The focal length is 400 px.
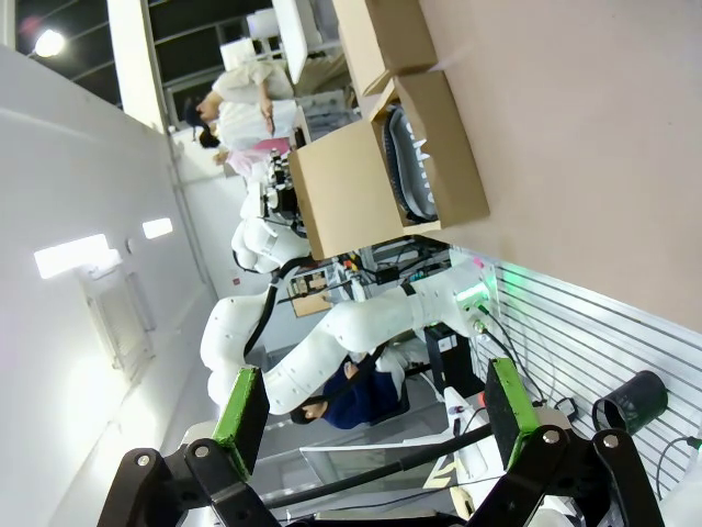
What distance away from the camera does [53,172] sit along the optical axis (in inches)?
87.77

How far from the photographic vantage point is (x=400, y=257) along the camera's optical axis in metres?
3.012

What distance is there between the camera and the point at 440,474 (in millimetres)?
1226

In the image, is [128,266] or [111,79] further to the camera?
[111,79]

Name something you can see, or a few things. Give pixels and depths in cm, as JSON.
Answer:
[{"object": "box", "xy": [433, 154], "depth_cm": 59.4}]

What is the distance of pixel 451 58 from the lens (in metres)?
0.522

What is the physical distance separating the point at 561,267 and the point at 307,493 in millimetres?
508

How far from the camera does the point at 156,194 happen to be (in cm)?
458.5

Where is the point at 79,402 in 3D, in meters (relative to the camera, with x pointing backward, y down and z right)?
(-1.921, 0.775, -1.630)

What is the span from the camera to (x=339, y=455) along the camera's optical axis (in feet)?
2.883

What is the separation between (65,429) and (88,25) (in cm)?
542.7

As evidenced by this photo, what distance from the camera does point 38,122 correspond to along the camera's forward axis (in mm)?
2063

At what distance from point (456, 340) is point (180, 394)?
2695mm

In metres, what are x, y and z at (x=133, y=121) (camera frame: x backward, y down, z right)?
(-4.166, -1.867, -2.679)

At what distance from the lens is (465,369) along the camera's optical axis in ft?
8.266

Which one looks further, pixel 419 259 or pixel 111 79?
pixel 111 79

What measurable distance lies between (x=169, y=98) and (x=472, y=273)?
565.7 centimetres

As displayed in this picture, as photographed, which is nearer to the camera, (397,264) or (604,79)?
(604,79)
